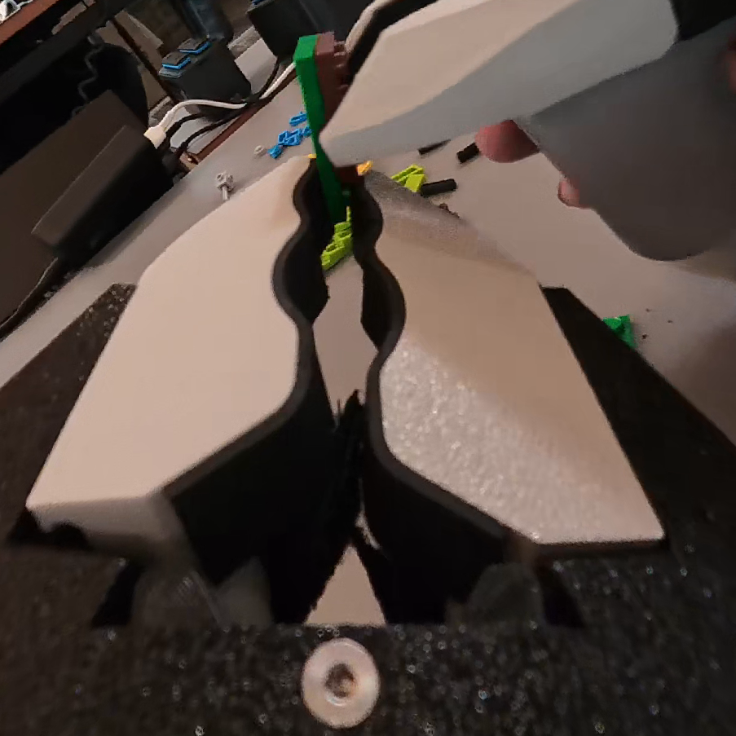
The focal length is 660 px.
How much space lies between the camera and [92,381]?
79 millimetres

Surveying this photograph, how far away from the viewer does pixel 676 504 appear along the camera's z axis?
7.3 centimetres

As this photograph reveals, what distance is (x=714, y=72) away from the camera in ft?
0.310

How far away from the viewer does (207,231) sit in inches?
4.03

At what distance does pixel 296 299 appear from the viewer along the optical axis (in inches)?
3.88

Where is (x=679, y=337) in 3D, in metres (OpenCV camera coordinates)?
(0.081, -0.011, 0.179)

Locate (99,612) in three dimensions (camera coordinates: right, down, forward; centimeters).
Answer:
(-2.4, 2.0, 6.2)

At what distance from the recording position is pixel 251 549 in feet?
0.254

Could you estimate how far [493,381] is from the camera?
0.272 feet

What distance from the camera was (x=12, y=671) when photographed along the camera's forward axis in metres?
0.055

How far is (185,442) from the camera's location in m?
0.074
